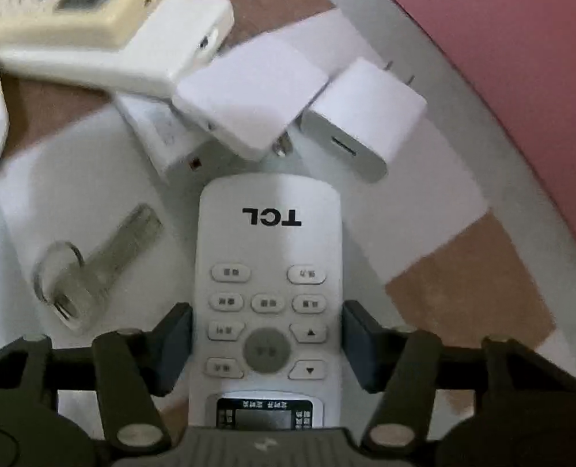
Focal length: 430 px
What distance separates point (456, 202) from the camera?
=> Somewhere near 19.8 centimeters.
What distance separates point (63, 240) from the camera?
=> Somewhere near 17.6 centimeters.
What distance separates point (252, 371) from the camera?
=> Somewhere near 13.3 centimeters.
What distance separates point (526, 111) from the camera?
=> Somewhere near 18.8 centimeters.
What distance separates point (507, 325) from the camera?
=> Somewhere near 18.4 centimeters.
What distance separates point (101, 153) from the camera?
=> Somewhere near 18.8 centimeters.
